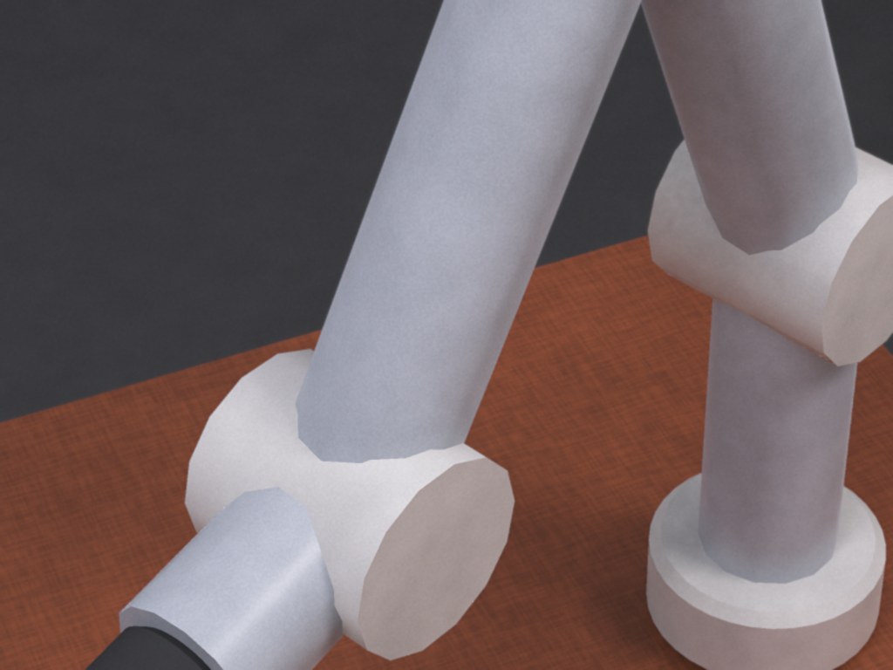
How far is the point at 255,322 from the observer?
252.8cm

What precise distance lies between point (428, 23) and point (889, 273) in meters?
2.13

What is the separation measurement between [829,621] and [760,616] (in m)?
0.02

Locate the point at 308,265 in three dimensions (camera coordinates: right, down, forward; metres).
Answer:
(-0.137, -0.069, 2.593)

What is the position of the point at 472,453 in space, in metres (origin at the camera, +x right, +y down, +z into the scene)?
(0.007, 0.032, 0.718)

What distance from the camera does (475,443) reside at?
39.76 inches

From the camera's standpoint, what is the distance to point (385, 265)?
0.69 metres

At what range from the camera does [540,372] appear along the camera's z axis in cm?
104.1

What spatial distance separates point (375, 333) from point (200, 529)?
0.09 meters

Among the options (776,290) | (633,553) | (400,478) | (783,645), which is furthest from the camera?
(633,553)

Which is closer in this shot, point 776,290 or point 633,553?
point 776,290

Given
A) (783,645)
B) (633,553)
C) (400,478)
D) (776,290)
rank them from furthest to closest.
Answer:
(633,553) > (783,645) > (776,290) > (400,478)

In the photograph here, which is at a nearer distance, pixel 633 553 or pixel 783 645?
pixel 783 645

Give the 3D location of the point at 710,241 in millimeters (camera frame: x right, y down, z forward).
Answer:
(82, -29, 817)

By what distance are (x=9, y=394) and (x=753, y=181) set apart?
1.76 meters

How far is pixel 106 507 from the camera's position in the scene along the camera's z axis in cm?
98.6

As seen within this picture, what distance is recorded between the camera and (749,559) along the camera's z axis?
89.7 centimetres

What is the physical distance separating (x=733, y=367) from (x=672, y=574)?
94 millimetres

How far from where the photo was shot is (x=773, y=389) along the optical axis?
2.772 ft

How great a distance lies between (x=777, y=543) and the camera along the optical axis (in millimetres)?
890

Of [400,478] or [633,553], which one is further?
[633,553]

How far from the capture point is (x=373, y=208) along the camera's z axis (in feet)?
2.29

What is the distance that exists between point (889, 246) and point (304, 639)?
0.758ft
